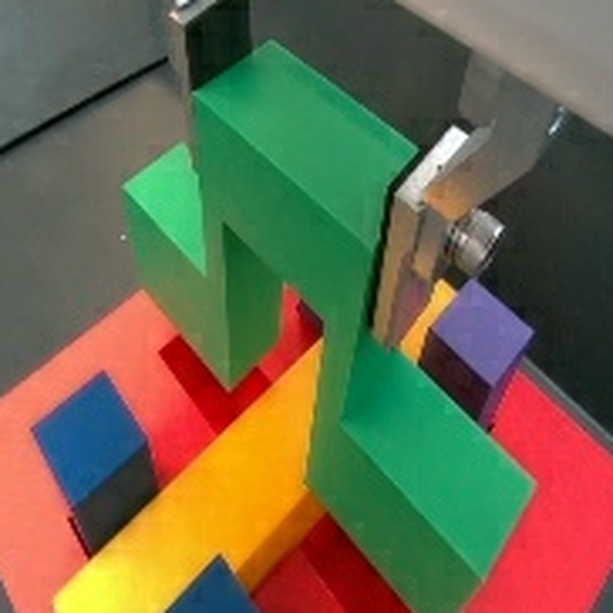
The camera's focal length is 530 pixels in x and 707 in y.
Query: For this photo, is the spot at <291, 304> or the spot at <341, 311> closer to the camera?
Result: Going with the spot at <341, 311>.
Query: Please report the distance between the lens and the spot at <469, 564>.
Result: It's roughly 13.3 centimeters from the lens.
Query: Taking the spot at <422, 163> as the closer one, how much farther is the spot at <375, 99>?
Result: Something like 27.5 centimeters.
Query: Depth estimate for the spot at <170, 69>, please.
Result: Estimated at 48.6 centimeters.
Query: Guess how far the spot at <597, 607> is from the lens.
Result: Somewhere near 26.9 centimeters.
